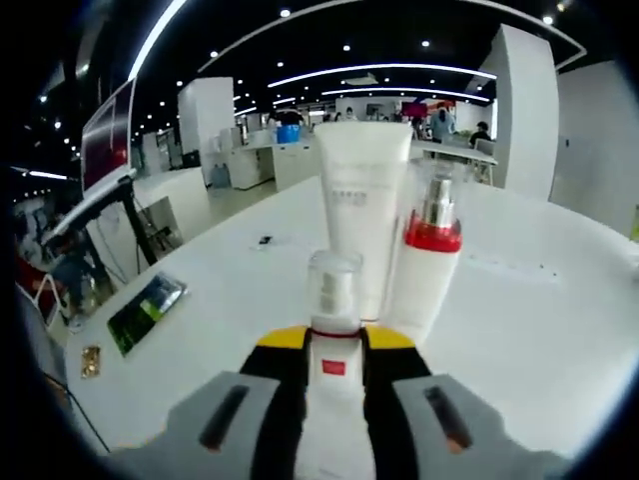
The segment joining the white tube at (x=362, y=225) and pixel (x=193, y=137) has a length of 4.76 meters.
The segment joining the red-collared pump bottle at (x=427, y=251) and the small pump bottle at (x=332, y=330) has a length of 0.07 meters.
The segment joining pixel (x=339, y=95) and pixel (x=474, y=292) has a length of 6.00 meters.
The segment joining pixel (x=226, y=106) and pixel (x=189, y=116) has a length of 0.86 meters.
The segment joining pixel (x=164, y=207) and pixel (x=183, y=132) has a length of 3.29 meters.
The red-collared pump bottle at (x=427, y=251) appears at a camera distance of 0.11 meters.
Looking at the white tube at (x=362, y=225) and the small pump bottle at (x=332, y=330), the one further back is the white tube.
The distance from the camera to pixel (x=164, y=207) exceeds that to pixel (x=474, y=292) by 1.21 meters.
